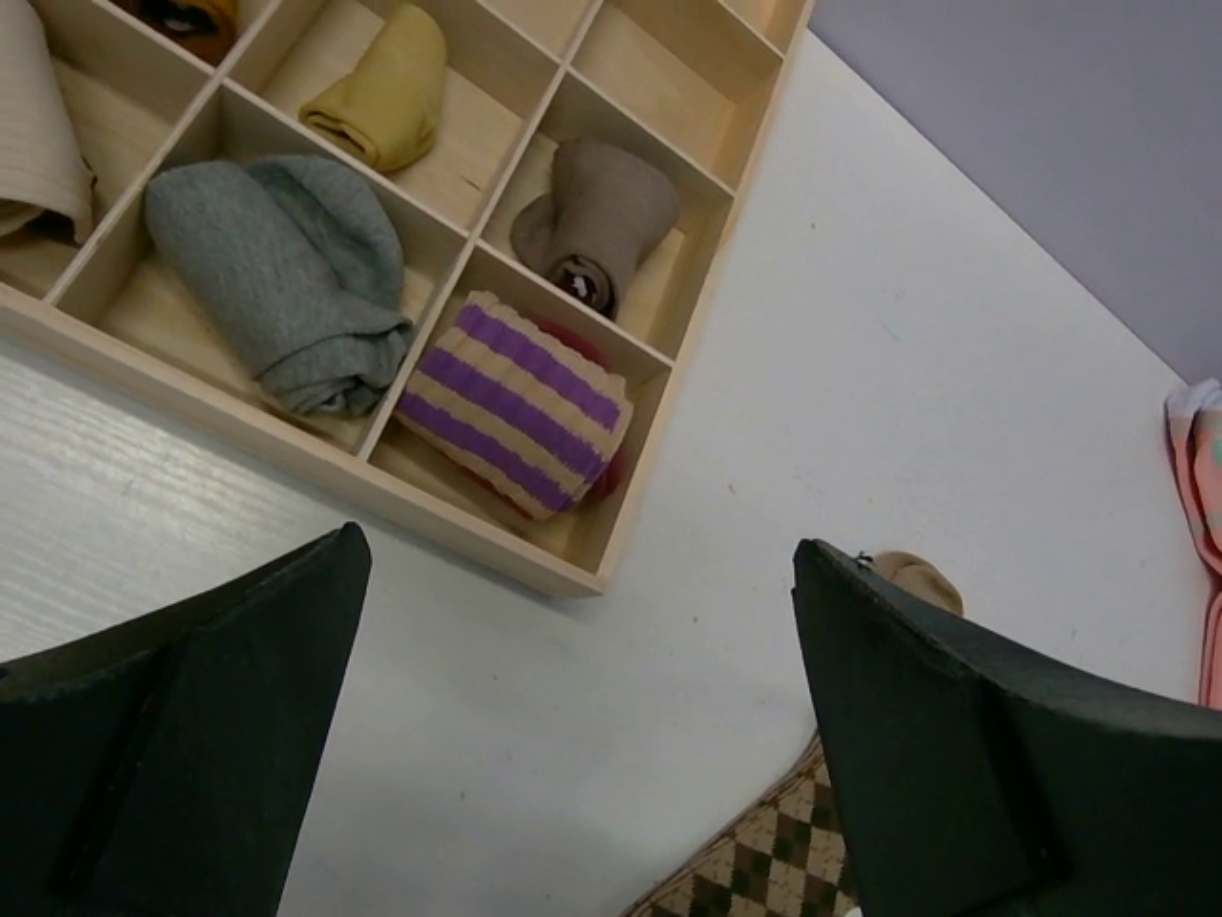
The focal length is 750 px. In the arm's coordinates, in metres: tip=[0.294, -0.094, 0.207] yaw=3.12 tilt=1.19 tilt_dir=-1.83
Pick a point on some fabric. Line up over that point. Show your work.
Fabric: at (379, 113)
Where the gripper would land: (362, 599)
Gap right in the image ≈ -0.021 m (as if seen from straight overhead; perspective puts the point's pixel right of the landing spot)
Gap up in the image ≈ 0.200 m
Image right, in the arm's axes = (cos(yaw), sin(yaw)) = (cos(3.12), sin(3.12)) = (-1.000, 0.022)
Image up, in the arm's axes = (-sin(yaw), cos(yaw)) = (-0.022, -1.000)
Move = gap right × image right + gap up × image up = -0.021 × (-1.000, 0.022) + 0.200 × (-0.022, -1.000) = (0.017, -0.200) m
New position = tip + move = (0.294, -0.094) + (0.017, -0.200) = (0.311, -0.294) m
Distance to move = √(0.017² + (-0.200)²) = 0.201 m
Lined up already (within 0.02 m)? 0.201 ≥ 0.02, so no
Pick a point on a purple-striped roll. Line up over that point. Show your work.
Purple-striped roll: at (503, 396)
Where the gripper would land: (362, 599)
Gap right in the image ≈ 0.033 m
Gap up in the image ≈ 0.078 m
Image right, in the arm's axes = (cos(yaw), sin(yaw)) = (cos(3.12), sin(3.12)) = (-1.000, 0.022)
Image up, in the arm's axes = (-sin(yaw), cos(yaw)) = (-0.022, -1.000)
Move = gap right × image right + gap up × image up = 0.033 × (-1.000, 0.022) + 0.078 × (-0.022, -1.000) = (-0.035, -0.077) m
New position = tip + move = (0.294, -0.094) + (-0.035, -0.077) = (0.259, -0.171) m
Distance to move = √((-0.035)² + (-0.077)²) = 0.085 m
Lined up already (within 0.02 m)? 0.085 ≥ 0.02, so no
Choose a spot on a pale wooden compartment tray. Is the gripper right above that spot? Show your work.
Pale wooden compartment tray: at (676, 81)
Where the gripper would land: (362, 599)
Gap right in the image ≈ 0.150 m
Gap up in the image ≈ 0.312 m
Image right, in the arm's axes = (cos(yaw), sin(yaw)) = (cos(3.12), sin(3.12)) = (-1.000, 0.022)
Image up, in the arm's axes = (-sin(yaw), cos(yaw)) = (-0.022, -1.000)
Move = gap right × image right + gap up × image up = 0.150 × (-1.000, 0.022) + 0.312 × (-0.022, -1.000) = (-0.157, -0.309) m
New position = tip + move = (0.294, -0.094) + (-0.157, -0.309) = (0.137, -0.403) m
Distance to move = √((-0.157)² + (-0.309)²) = 0.347 m
Lined up (within 0.02 m)? 0.347 ≥ 0.02, so no
